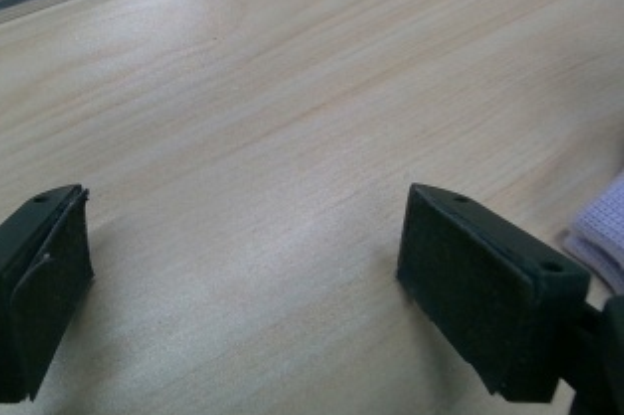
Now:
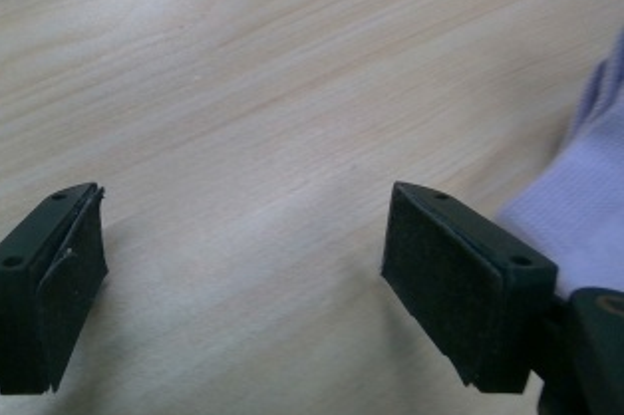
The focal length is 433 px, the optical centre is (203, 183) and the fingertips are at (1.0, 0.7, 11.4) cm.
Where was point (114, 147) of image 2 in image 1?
[153, 162]
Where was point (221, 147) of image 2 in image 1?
[264, 159]
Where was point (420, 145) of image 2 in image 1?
[476, 149]
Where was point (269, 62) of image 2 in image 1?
[308, 70]
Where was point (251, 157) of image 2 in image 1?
[297, 168]
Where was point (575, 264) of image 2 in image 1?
out of view
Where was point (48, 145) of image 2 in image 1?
[85, 162]
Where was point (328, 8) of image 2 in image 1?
[366, 13]
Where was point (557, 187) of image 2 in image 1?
out of view
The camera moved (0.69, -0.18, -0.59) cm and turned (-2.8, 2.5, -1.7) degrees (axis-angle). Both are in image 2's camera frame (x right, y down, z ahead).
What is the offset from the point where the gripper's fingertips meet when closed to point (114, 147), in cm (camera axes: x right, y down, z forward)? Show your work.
Match in image 1: (153, 162)
Lens distortion: small
With the camera's turn undone = (153, 162) rotated by (2.8, -2.5, 1.7) degrees = (134, 139)
Disparity in x = 134 - 114 = 20 px
Pixels from centre = 134 - 203 = -69 px
Depth = (focal length * move right - pixels from centre * move ahead) / disparity = (433 * 0.69 - (-69) * (-0.59)) / 20 = (298.77 - 40.71) / 20 = 258.06 / 20 = 12.9 cm
Right of the camera = (x - centre x) * depth / focal length = (114 - 203) * 12.9 / 433 = -2.7 cm
Down from the camera = (y - centre y) * depth / focal length = (147 - 183) * 12.9 / 433 = -1.1 cm
Offset = (right, down, depth) - fingertips = (-2.7, -1.1, 12.9) - (1.0, 0.7, 11.4) = (-3.7, -1.8, 1.5) cm
Between the fingers? no
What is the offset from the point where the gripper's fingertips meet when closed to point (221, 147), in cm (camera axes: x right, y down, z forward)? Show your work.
Match in image 1: (264, 159)
Lens distortion: small
With the camera's turn undone = (264, 159) rotated by (2.8, -2.5, 1.7) degrees = (246, 139)
Disparity in x = 246 - 221 = 25 px
Pixels from centre = 246 - 203 = 43 px
Depth = (focal length * move right - pixels from centre * move ahead) / disparity = (433 * 0.69 - 43 * (-0.59)) / 25 = (298.77 - (-25.37)) / 25 = 324.14 / 25 = 13.0 cm
Right of the camera = (x - centre x) * depth / focal length = (221 - 203) * 13.0 / 433 = 0.5 cm
Down from the camera = (y - centre y) * depth / focal length = (147 - 183) * 13.0 / 433 = -1.1 cm
Offset = (right, down, depth) - fingertips = (0.5, -1.1, 13.0) - (1.0, 0.7, 11.4) = (-0.5, -1.8, 1.6) cm
Between the fingers? no
